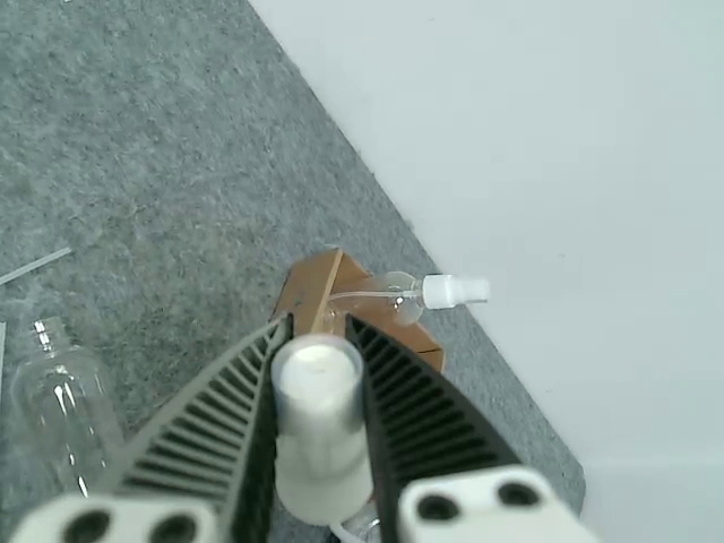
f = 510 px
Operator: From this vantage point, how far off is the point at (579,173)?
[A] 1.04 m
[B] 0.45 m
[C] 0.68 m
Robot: [B]
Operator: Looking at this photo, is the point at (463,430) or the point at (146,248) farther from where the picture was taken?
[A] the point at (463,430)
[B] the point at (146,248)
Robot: [B]
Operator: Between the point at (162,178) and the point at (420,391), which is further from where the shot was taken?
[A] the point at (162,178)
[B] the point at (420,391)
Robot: [A]
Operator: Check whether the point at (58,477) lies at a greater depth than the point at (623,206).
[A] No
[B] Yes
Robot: [A]
